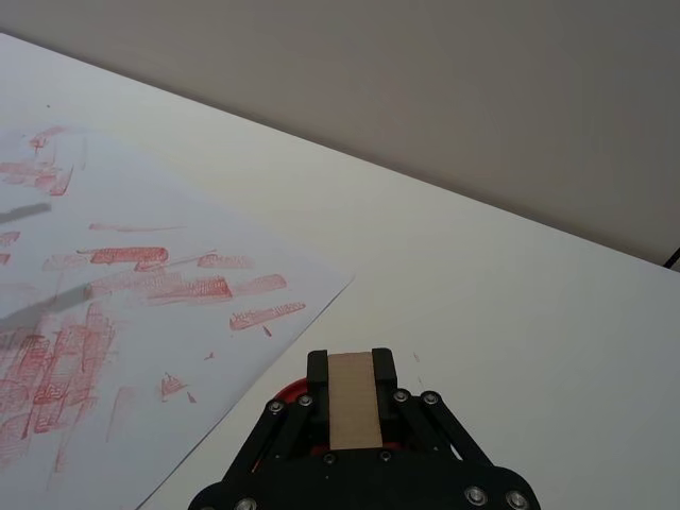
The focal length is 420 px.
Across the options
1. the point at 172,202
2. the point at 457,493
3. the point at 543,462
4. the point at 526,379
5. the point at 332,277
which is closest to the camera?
the point at 457,493

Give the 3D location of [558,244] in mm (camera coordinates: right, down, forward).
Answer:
(162, -8, 312)

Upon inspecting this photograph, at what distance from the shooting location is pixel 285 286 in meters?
0.250

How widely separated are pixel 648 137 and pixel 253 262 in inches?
11.13

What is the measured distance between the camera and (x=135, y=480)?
0.540ft

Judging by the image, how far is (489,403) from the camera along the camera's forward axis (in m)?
0.216

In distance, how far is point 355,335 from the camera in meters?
0.234

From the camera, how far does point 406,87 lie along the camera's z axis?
33.3 centimetres

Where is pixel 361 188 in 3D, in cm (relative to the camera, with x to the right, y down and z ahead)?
(1.5, -5.3, 33.2)

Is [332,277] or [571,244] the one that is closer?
[332,277]

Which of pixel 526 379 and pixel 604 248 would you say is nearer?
pixel 526 379

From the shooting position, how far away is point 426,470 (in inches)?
4.09

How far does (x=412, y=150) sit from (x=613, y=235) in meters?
0.176

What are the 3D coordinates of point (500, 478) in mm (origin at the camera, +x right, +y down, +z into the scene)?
(39, 54, 101)

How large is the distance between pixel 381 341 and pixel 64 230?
0.680 ft

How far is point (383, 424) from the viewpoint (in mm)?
140

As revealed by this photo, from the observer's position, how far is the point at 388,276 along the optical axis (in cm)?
26.9

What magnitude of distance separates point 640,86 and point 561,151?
0.199 feet

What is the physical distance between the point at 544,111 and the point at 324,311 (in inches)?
8.62

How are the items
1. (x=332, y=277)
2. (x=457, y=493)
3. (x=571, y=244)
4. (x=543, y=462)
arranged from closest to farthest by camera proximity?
(x=457, y=493) → (x=543, y=462) → (x=332, y=277) → (x=571, y=244)

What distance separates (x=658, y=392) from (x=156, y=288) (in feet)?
0.957

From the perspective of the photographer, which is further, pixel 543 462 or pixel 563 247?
pixel 563 247

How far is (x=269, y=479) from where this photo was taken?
0.103 meters
